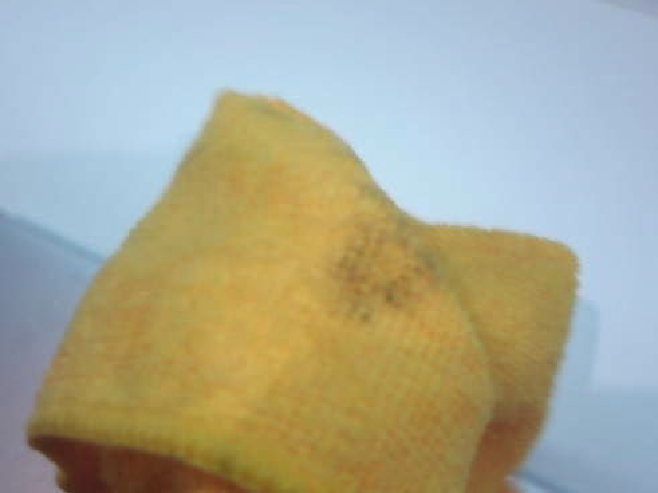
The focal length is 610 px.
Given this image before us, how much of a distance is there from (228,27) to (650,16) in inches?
7.67

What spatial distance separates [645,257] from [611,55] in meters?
0.098

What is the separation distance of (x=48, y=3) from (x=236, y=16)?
0.101 m

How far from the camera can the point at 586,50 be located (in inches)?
10.91

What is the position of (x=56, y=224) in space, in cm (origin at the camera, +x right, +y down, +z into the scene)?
(-11.6, -0.9, 25.7)

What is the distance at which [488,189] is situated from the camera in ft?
0.820

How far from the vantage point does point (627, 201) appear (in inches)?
9.58

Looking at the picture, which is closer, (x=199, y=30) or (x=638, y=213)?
(x=638, y=213)

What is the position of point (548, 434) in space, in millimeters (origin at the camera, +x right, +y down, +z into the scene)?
(73, 63, 207)

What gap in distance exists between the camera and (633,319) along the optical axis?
0.223 meters

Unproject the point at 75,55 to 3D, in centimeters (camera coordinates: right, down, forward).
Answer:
(-12.4, -9.4, 29.7)

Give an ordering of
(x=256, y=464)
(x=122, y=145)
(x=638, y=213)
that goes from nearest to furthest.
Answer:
1. (x=256, y=464)
2. (x=638, y=213)
3. (x=122, y=145)

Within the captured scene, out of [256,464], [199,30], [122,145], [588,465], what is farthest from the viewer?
[199,30]

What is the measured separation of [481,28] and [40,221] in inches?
8.49

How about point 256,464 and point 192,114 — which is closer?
point 256,464

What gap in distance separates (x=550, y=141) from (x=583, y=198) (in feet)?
0.096

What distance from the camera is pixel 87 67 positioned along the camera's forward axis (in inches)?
11.55

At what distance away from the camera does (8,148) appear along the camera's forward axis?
0.276 m

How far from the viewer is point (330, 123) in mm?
270

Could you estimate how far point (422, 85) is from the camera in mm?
275

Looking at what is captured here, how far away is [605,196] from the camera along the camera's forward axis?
0.245m
